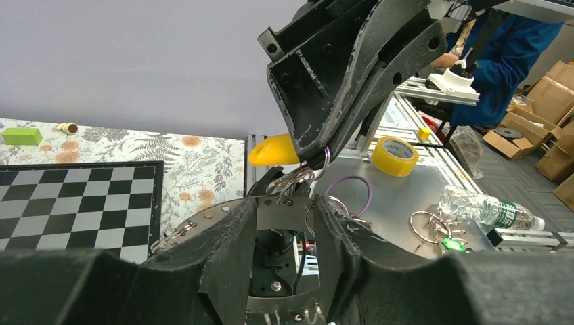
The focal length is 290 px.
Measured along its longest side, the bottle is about 22.9 centimetres.
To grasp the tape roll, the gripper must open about 10.3 centimetres.
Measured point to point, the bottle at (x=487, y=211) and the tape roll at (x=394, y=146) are 24.6 centimetres apart.
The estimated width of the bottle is 5.9 centimetres.
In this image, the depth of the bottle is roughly 61.6 centimetres.
